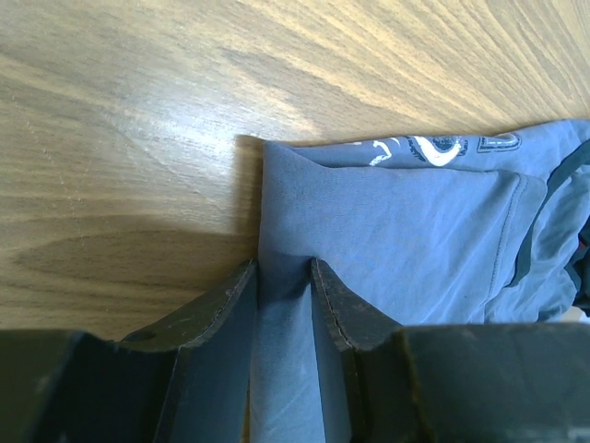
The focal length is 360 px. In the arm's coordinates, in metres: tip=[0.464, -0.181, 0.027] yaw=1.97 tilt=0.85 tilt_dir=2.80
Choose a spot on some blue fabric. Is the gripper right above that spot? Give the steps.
Blue fabric: pixel (420, 221)
Spot straight below the gripper: (279, 263)
Error right in the image ≈ 0.097 m
Error up in the image ≈ 0.001 m
Image right, in the arm's axes = (cos(yaw), sin(yaw)) = (cos(1.97), sin(1.97)) = (-0.389, 0.921)
Image up, in the arm's axes = (-sin(yaw), cos(yaw)) = (-0.921, -0.389)
Move = error right × image right + error up × image up = 0.097 × (-0.389, 0.921) + 0.001 × (-0.921, -0.389) = (-0.039, 0.089) m
Goal = tip + move = (0.464, -0.181) + (-0.039, 0.089) = (0.425, -0.092) m
Length of the move = √((-0.039)² + 0.089²) = 0.097 m
Lined up (within 0.02 m)? 0.097 ≥ 0.02, so no
